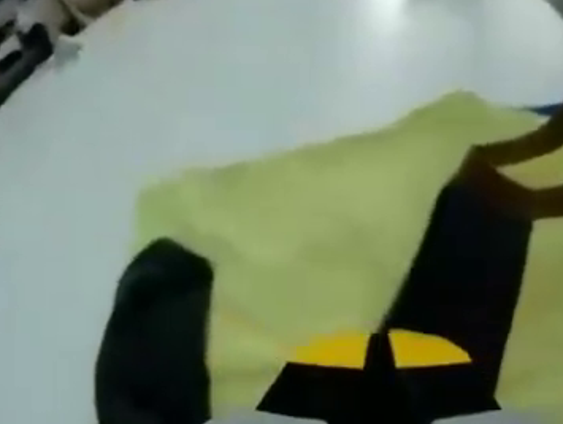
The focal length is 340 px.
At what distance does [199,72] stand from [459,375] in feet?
1.236

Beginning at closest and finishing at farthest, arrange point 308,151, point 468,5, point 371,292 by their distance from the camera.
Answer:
point 371,292 < point 308,151 < point 468,5

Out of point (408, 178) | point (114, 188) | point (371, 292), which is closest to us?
point (371, 292)

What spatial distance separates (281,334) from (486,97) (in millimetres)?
232

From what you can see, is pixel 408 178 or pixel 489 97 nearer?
pixel 408 178

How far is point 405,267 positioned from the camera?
0.161 metres

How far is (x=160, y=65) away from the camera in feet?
1.330

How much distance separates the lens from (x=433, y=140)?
202 mm

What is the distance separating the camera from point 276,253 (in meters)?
0.185

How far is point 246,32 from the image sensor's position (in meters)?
0.403

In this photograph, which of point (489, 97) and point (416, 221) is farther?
point (489, 97)

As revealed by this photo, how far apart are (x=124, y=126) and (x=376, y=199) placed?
0.912 feet

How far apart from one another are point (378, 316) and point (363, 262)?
0.031 m

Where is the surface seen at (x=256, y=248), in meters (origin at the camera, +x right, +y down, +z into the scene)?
(-0.015, 0.020, 0.191)

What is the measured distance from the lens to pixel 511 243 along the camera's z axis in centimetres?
14.0

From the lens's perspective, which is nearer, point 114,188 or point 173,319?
point 173,319

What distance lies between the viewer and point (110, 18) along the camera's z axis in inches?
31.76

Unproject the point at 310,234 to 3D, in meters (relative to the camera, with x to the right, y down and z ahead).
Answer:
(0.016, 0.012, 0.187)

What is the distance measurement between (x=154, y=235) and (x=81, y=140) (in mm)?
220

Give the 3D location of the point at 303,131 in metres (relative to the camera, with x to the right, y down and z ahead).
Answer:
(0.016, -0.060, 0.246)

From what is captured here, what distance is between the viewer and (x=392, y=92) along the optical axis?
251mm

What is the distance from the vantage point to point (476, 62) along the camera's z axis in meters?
0.256

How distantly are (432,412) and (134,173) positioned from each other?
273mm
